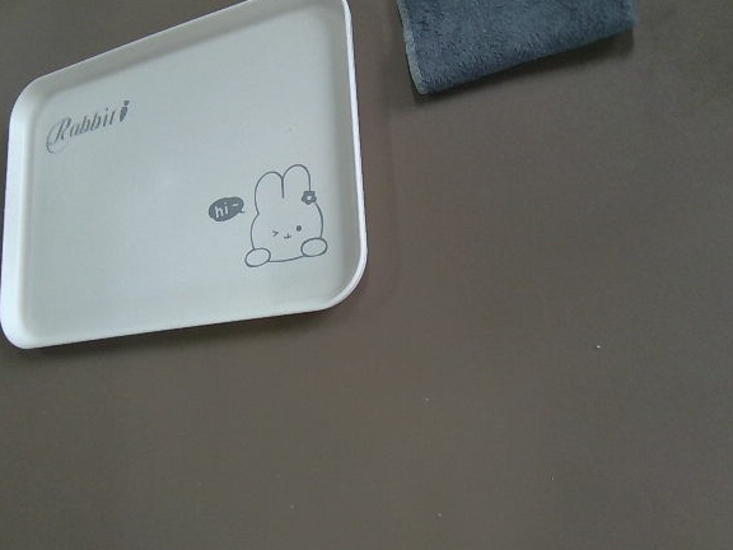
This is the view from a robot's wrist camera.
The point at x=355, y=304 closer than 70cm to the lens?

yes

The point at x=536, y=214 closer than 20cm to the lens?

no

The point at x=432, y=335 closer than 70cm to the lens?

yes

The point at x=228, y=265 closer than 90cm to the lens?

yes

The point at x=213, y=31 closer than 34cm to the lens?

no

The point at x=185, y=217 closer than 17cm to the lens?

no

